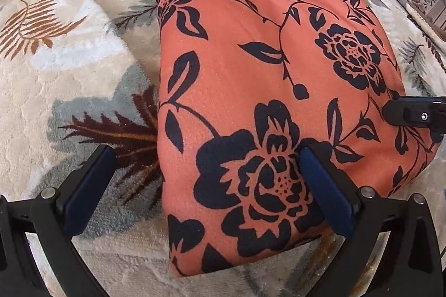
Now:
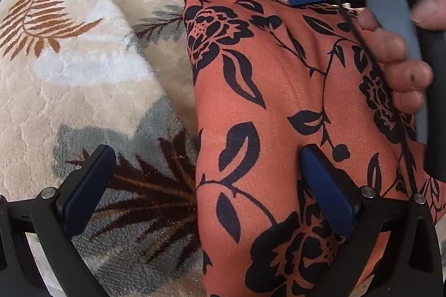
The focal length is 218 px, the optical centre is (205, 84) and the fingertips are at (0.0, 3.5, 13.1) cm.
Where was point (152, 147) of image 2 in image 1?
[127, 102]
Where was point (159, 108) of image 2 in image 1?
[132, 71]
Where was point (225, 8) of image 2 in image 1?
out of view
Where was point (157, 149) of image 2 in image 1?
[131, 103]
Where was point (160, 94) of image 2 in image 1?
[133, 61]
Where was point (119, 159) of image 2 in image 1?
[101, 118]
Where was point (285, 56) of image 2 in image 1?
[236, 7]
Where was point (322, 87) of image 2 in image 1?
[276, 34]
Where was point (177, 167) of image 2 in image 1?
[147, 115]
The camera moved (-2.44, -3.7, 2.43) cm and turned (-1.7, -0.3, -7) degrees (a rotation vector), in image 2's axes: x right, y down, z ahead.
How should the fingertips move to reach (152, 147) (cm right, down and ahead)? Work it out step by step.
Same point in image 1: (127, 102)
Lens distortion: small
Without the rotation = (127, 102) rotated by (1.7, 0.3, 7) degrees = (127, 86)
Shift in y = 86 - 147 = -61 px
Pixels from centre = 86 - 84 = 2 px
Depth = (focal length * move down - pixels from centre * move ahead) / shift = (218 * (-3.7) - 2 * 2.43) / (-61) = (-806.6 - 4.86) / (-61) = -811.46 / (-61) = 13.3 cm
Right of the camera ~ -3.4 cm
Down from the camera ~ 4.0 cm
From the fingertips = (right, down, depth) - fingertips = (-3.4, 4.0, 13.3) - (0.0, 3.5, 13.1) = (-3.4, 0.5, 0.2) cm
Between the fingers? maybe
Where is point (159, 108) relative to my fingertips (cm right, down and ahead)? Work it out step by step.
Same point in image 1: (132, 71)
Lens distortion: small
Without the rotation = (132, 71) rotated by (1.7, 0.3, 7) degrees = (136, 56)
Shift in y = 56 - 108 = -52 px
Pixels from centre = 56 - 84 = -28 px
Depth = (focal length * move down - pixels from centre * move ahead) / shift = (218 * (-3.7) - (-28) * 2.43) / (-52) = (-806.6 - (-68.04)) / (-52) = -738.56 / (-52) = 14.2 cm
Right of the camera = (x - centre x) * depth / focal length = (159 - 205) * 14.2 / 218 = -3.0 cm
Down from the camera = (y - centre y) * depth / focal length = (108 - 84) * 14.2 / 218 = 1.6 cm
From the fingertips = (right, down, depth) - fingertips = (-3.0, 1.6, 14.2) - (0.0, 3.5, 13.1) = (-3.0, -1.9, 1.1) cm
Between the fingers? no
